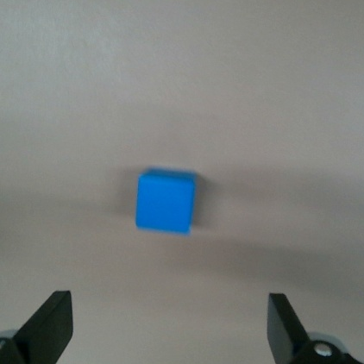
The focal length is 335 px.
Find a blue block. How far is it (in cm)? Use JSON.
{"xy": [165, 201], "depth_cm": 30.4}
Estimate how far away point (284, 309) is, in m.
0.130
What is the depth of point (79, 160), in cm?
34.5
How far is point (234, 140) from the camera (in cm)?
33.5
